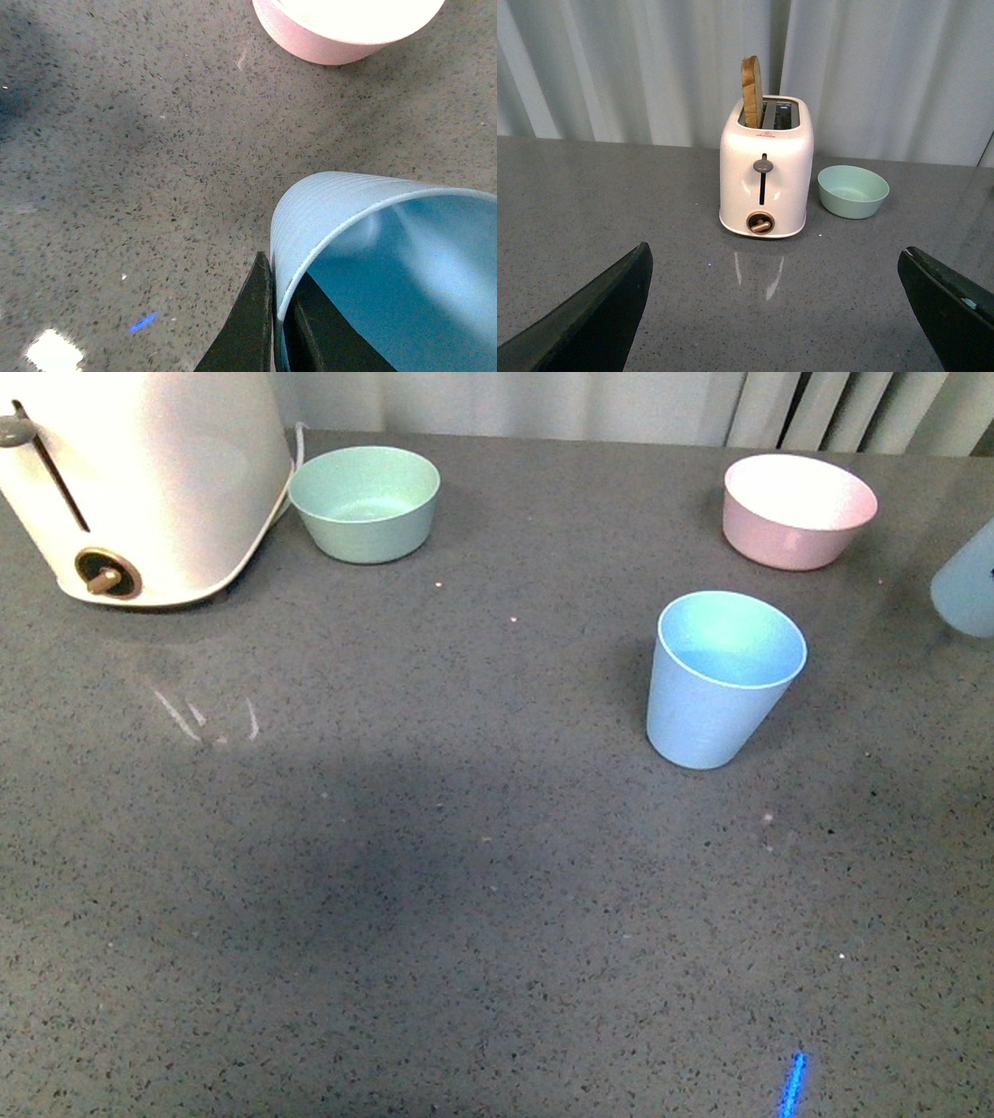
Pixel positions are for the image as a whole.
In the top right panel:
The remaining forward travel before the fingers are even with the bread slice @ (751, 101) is 35 centimeters.
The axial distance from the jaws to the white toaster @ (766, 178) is 27 centimeters.
